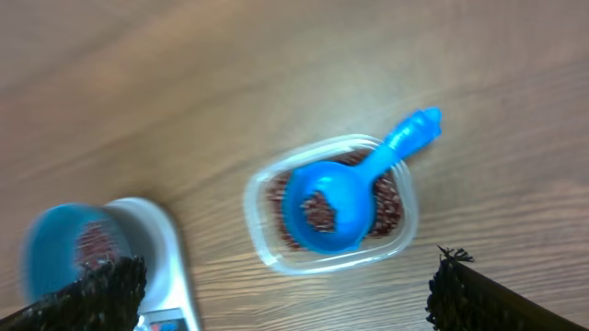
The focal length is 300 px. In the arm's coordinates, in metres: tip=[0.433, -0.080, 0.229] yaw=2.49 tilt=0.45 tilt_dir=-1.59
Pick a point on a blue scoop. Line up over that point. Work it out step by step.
Blue scoop: at (344, 182)
Where the gripper would land: (351, 186)
Offset right in the image ≈ -0.008 m
Offset up in the image ≈ 0.003 m
Image right, in the arm's axes = (cos(yaw), sin(yaw)) = (cos(2.49), sin(2.49)) = (-0.795, 0.606)
Image up, in the arm's axes = (-sin(yaw), cos(yaw)) = (-0.606, -0.795)
Move = offset right × image right + offset up × image up = -0.008 × (-0.795, 0.606) + 0.003 × (-0.606, -0.795) = (0.005, -0.007) m
New position = tip + move = (0.433, -0.080) + (0.005, -0.007) = (0.438, -0.087) m
Distance to move = √(0.005² + (-0.007)²) = 0.009 m
Lined up already (within 0.02 m)? 0.009 < 0.02, so yes
